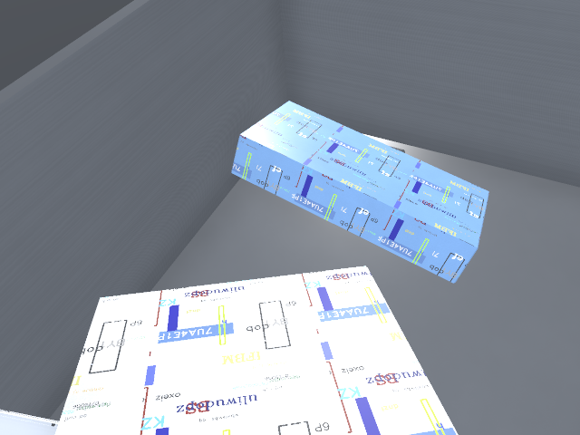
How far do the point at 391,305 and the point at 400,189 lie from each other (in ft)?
0.353

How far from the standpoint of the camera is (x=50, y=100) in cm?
28.7

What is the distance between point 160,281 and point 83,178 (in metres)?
0.144

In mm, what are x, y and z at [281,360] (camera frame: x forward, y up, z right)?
(232, -68, -4)

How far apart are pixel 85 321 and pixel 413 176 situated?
274mm

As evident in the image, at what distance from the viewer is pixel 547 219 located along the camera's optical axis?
45.7 centimetres

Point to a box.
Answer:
(365, 188)

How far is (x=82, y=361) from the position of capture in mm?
238

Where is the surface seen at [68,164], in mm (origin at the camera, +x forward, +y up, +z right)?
(313, 34, -141)

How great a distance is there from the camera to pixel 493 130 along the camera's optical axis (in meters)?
0.482

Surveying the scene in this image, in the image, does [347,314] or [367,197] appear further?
[367,197]

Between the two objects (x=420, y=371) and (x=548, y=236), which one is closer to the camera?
(x=420, y=371)

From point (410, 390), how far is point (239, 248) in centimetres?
27.2

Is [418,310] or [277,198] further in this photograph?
[277,198]

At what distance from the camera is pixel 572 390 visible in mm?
351

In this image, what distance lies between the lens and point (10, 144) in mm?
272

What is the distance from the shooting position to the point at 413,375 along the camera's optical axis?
0.220 metres

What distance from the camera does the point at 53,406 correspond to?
0.367 meters
